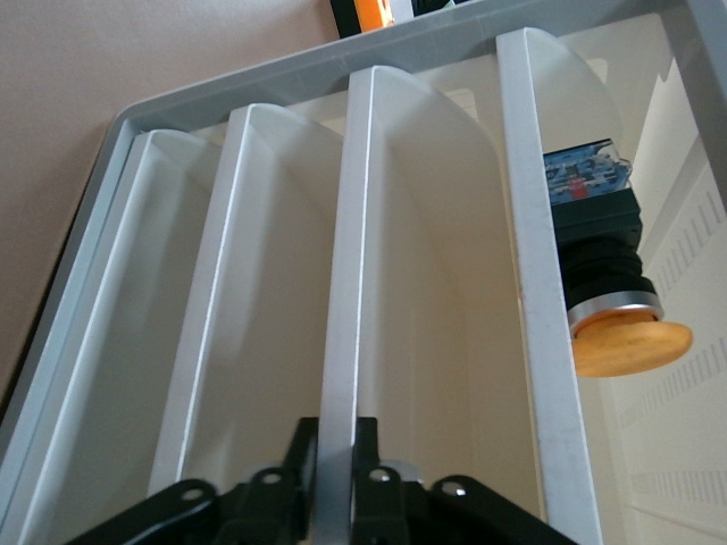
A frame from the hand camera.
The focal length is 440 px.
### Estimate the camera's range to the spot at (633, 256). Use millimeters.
In this image, the depth of the spot at (633, 256) is roughly 140 mm.

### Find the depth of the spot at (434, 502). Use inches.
The estimated depth of the spot at (434, 502) from the camera is 4.3 in.

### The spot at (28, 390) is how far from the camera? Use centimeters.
The range from the camera to the spot at (28, 390) is 17.6 cm.

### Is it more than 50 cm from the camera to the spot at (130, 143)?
nope

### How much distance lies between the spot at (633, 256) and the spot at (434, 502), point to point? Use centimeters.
The direct distance between the spot at (633, 256) and the spot at (434, 502) works out to 9.8 cm.

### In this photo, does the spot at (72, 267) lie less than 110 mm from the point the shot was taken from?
nope

